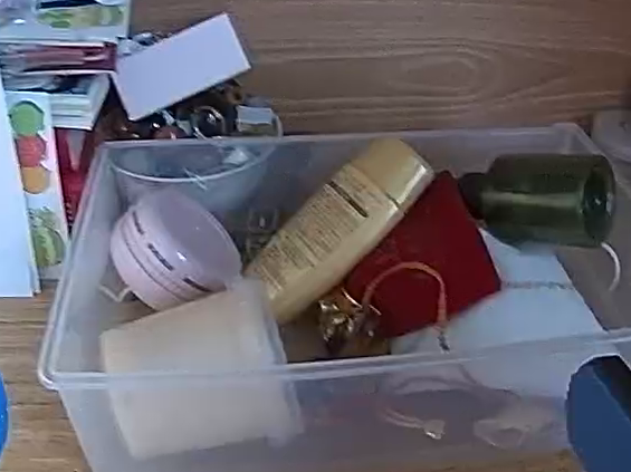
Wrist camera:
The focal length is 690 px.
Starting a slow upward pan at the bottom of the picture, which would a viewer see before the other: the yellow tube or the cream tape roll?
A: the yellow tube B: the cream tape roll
B
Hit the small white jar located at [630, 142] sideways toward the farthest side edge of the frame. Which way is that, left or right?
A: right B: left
B
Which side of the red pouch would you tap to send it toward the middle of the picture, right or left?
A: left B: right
B
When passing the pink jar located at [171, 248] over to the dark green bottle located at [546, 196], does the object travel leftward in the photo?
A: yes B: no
B
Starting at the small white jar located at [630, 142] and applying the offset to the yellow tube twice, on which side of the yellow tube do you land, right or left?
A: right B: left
B
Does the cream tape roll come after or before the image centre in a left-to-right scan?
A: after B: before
B
